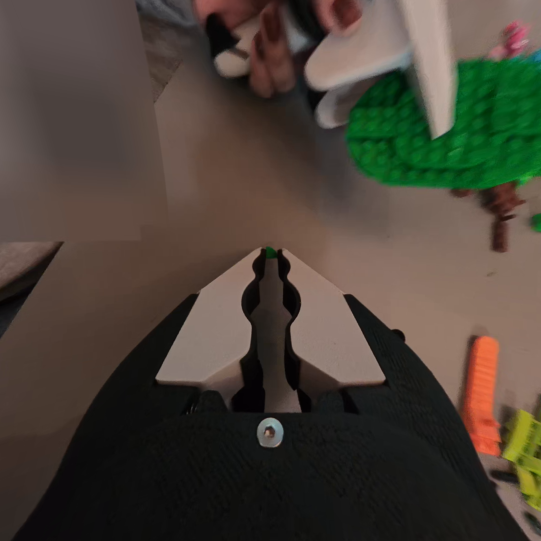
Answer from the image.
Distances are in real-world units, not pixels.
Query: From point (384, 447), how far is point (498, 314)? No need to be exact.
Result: 19 cm
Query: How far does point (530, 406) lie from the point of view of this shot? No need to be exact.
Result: 16 cm
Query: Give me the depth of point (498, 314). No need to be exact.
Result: 17 cm
